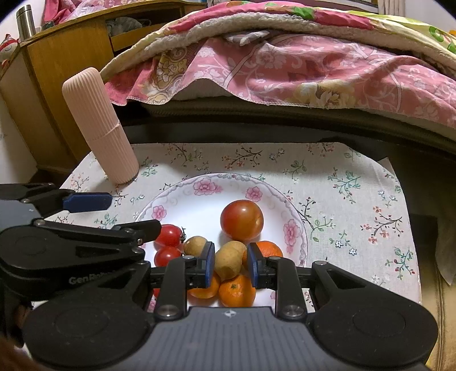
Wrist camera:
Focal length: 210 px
In a y-up frame laid over the photo, is the y component of the offset vector from the large tomato at (241,220) toward the tall ribbed pink cylinder at (99,125) negative or positive?
positive

In a Cartesian frame with y pointing up over the image, would subtracting the y of the tall ribbed pink cylinder at (99,125) from the y of the tan longan give a negative or positive number?
negative

Which image half, right or left, should the arm drop a lid in so it is on the other side from the tall ribbed pink cylinder at (99,125)?
right

Is the large tomato at (241,220) the wrong answer to 'which is more to the left in this image, the large tomato at (241,220) or the tall ribbed pink cylinder at (99,125)?'
yes

